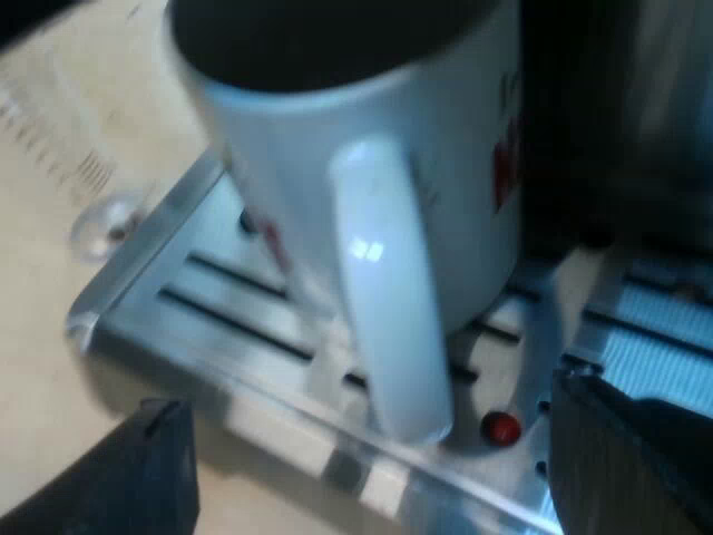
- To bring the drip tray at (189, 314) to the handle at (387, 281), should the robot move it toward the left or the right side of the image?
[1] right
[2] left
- 1
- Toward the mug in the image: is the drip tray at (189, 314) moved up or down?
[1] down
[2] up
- 2
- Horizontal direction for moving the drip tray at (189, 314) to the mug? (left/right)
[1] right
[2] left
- 1
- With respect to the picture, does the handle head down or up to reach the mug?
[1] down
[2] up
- 2
